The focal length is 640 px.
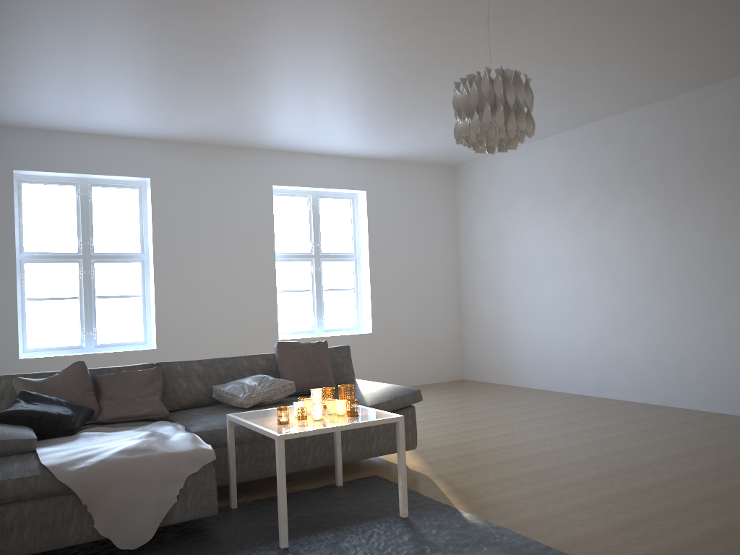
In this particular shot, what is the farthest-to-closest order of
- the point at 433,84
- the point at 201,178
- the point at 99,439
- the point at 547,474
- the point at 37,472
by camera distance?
the point at 201,178 → the point at 433,84 → the point at 547,474 → the point at 99,439 → the point at 37,472

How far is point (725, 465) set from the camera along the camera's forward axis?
387 centimetres

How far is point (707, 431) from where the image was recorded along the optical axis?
479cm

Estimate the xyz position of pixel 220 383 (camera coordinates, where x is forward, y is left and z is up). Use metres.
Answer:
(4.34, 1.01, -0.65)

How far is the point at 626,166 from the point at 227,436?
15.3 ft

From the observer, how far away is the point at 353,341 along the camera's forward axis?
753cm

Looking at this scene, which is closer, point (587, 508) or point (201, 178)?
point (587, 508)

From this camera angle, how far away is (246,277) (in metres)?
6.89

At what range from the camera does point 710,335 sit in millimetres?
5502

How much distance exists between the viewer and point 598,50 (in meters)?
4.54

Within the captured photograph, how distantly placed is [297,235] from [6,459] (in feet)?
16.1

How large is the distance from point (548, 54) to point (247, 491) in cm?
359

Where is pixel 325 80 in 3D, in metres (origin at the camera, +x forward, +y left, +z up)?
(4.93, 0.34, 1.59)

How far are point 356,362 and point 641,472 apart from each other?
4166 millimetres

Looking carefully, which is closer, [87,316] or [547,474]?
[547,474]

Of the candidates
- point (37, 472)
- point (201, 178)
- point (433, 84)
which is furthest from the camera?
point (201, 178)

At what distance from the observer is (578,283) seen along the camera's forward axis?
22.0 feet

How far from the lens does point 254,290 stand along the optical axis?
6.93 m

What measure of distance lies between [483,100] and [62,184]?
4.86 meters

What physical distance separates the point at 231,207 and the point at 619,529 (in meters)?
5.11

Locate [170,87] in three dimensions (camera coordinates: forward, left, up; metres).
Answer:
(4.93, 1.53, 1.54)

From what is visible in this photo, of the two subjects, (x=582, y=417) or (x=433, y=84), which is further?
(x=582, y=417)

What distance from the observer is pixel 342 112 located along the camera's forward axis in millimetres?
5779
